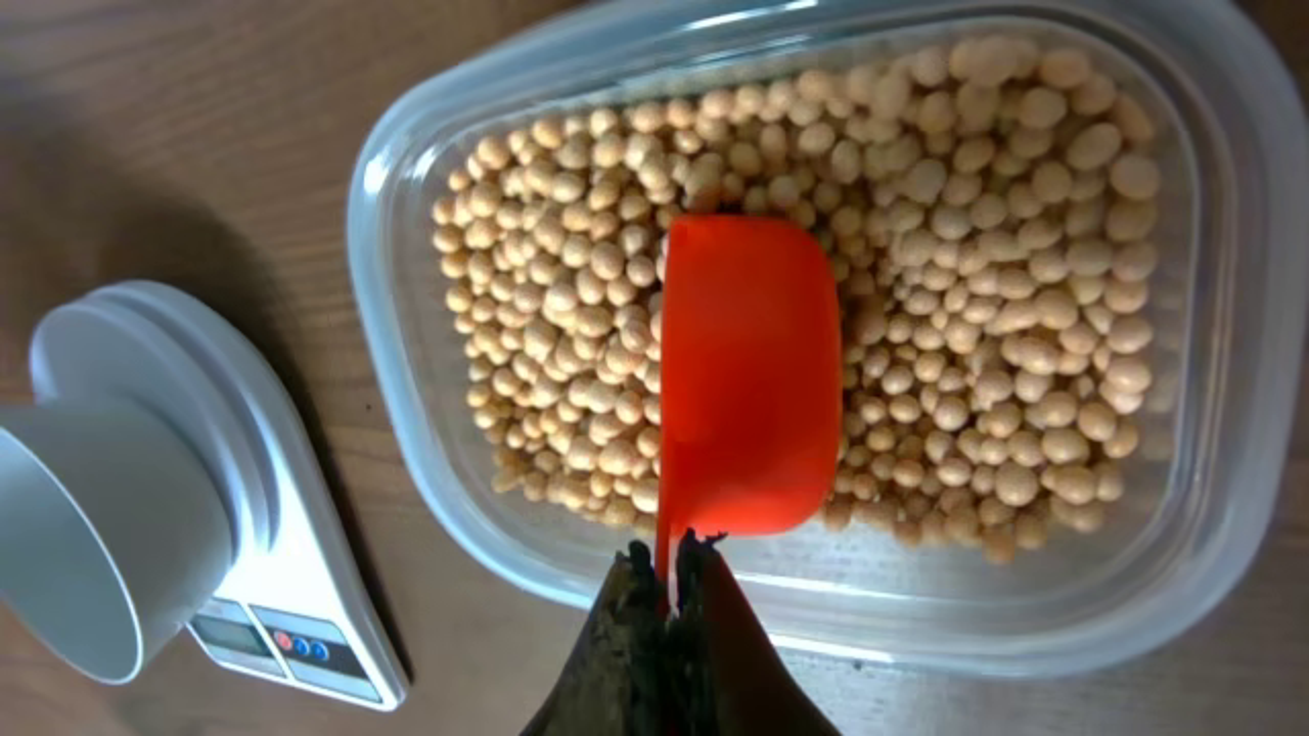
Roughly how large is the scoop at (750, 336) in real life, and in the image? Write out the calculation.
Actual size ≈ 5.3 cm
Opposite edges: (747, 534), (753, 217)
Size in pixels = √((753 − 747)² + (534 − 217)²) = 317 px
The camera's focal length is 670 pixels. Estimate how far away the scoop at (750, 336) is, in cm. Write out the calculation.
Depth = focal length × actual size ÷ size in pixels = 670 × 5.3 ÷ 317 = 11.2 cm
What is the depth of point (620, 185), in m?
0.13
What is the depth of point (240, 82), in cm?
23.8
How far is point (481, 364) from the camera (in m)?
0.16
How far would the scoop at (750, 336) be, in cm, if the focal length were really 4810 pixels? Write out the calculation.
Depth = focal length × actual size ÷ size in pixels = 4810 × 5.3 ÷ 317 = 80.4 cm
